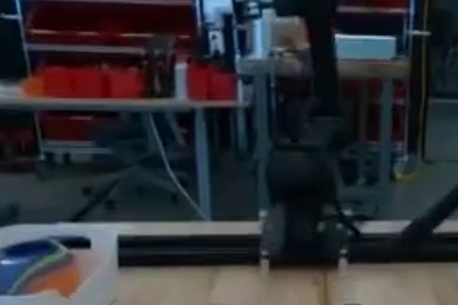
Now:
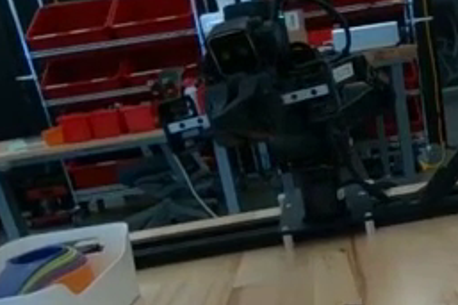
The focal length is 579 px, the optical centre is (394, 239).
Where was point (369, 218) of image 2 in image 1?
[344, 255]
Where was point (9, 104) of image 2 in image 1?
out of view
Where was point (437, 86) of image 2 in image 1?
[424, 101]
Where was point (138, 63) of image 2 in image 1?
[129, 23]
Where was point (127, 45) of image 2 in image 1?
[121, 3]
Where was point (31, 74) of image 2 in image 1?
[16, 13]
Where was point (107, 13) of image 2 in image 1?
out of view
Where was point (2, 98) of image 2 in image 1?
out of view
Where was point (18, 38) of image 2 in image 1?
out of view
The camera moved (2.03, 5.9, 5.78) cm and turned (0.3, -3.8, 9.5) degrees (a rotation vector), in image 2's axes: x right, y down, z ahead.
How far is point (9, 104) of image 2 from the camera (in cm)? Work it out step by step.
Match in image 1: out of view, so can't triangulate
Depth by eye ≈ 384.5 cm
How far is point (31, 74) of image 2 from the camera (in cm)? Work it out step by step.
Match in image 1: (16, 13)
Lens distortion: too large to triangulate
Depth by eye ≈ 379.7 cm
